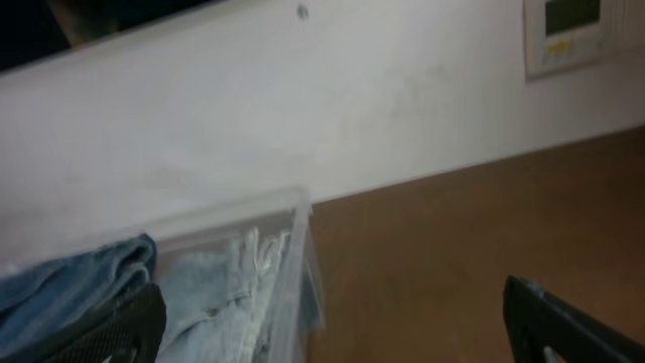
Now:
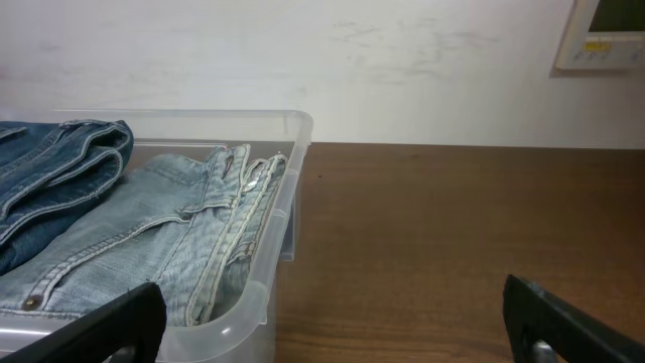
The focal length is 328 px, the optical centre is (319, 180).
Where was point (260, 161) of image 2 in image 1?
[271, 241]
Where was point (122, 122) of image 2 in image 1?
[144, 236]
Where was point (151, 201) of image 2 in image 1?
[180, 305]
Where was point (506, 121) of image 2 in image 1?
[499, 134]
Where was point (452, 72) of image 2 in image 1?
[432, 104]
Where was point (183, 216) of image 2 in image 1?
[210, 313]
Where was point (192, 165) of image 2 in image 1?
[212, 260]
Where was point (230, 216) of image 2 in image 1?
[251, 304]
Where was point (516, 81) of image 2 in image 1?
[495, 96]
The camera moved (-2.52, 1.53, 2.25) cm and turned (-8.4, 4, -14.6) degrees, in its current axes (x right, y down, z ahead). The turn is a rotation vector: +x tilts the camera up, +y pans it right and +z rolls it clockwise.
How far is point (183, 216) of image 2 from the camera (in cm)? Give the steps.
Same point in image 1: (210, 313)
Lens distortion: small
Without the rotation = (210, 313) rotated by (8.4, -4, 14.6) degrees = (165, 230)
Shift in x = 165 - 183 = -18 px
Pixels from centre = 165 - 319 = -154 px
Depth = (focal length · move right - pixels from centre · move ahead) / shift = (328 · (-2.52) - (-154) · 2.25) / (-18) = (-826.56 - (-346.5)) / (-18) = -480.06 / (-18) = 26.7 cm
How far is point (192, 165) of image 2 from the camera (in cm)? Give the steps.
Same point in image 1: (212, 260)
Lens distortion: small
Without the rotation = (212, 260) rotated by (8.4, -4, 14.6) degrees = (178, 180)
Shift in y = 180 - 165 = 15 px
Pixels from centre = 180 - 180 = 0 px
Depth = (focal length · move down - pixels from centre · move ahead) / shift = (328 · 1.53 - 0 · 2.25) / 15 = (501.84 - 0) / 15 = 501.84 / 15 = 33.5 cm
